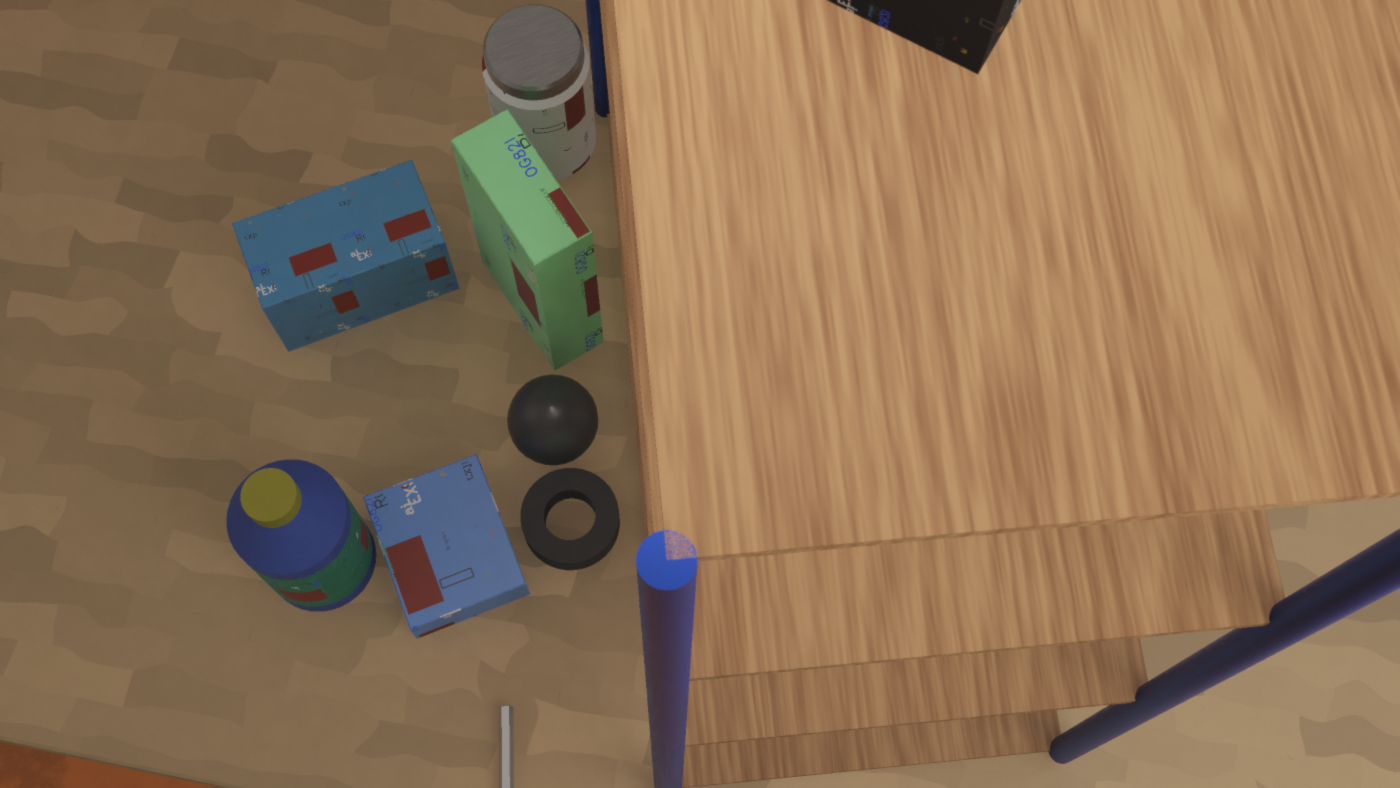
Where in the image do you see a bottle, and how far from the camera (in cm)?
(301, 535), 88.1 cm

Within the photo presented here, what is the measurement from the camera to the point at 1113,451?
1.423 ft

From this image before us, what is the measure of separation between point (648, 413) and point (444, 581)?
37.0 centimetres

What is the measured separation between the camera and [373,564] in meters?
0.988

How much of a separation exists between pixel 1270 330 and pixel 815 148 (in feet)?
0.452

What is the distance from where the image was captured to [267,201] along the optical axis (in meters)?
1.078

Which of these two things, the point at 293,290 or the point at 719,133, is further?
the point at 293,290

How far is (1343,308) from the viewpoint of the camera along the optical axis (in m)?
0.449

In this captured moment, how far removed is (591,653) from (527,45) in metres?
0.375

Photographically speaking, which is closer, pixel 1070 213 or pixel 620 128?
pixel 1070 213

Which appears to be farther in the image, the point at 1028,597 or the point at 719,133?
the point at 1028,597

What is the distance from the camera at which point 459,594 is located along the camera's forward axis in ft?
3.146

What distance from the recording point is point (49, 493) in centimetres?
100.6

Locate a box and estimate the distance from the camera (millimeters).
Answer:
(346, 255), 985 millimeters

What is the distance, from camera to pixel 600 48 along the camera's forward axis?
1021 mm

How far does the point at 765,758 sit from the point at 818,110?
57.0 centimetres

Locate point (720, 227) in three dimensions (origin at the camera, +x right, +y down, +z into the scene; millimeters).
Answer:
(6, -47, 455)

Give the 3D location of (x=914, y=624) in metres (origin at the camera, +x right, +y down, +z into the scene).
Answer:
(0.081, 0.087, 0.605)

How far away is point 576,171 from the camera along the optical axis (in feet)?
3.549
